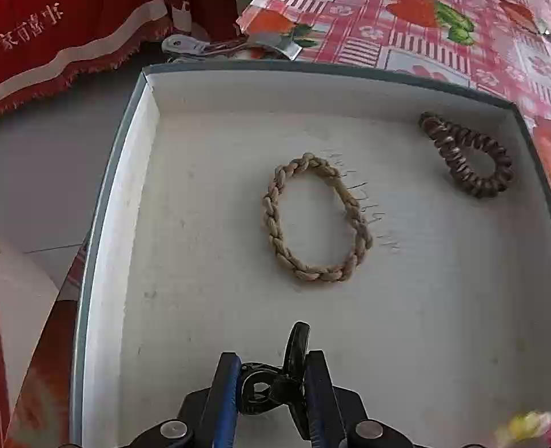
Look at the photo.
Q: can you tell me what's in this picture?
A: a black gripper is reaching into a shallow white tray with a tan braided loop and a dark coiled hair tie in it, with patterned red and pink cloth behind.
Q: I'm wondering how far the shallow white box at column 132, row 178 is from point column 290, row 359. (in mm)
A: 110
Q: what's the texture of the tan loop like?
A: it looks braided, like a twisted cord or rope.
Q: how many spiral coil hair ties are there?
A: there's just one.
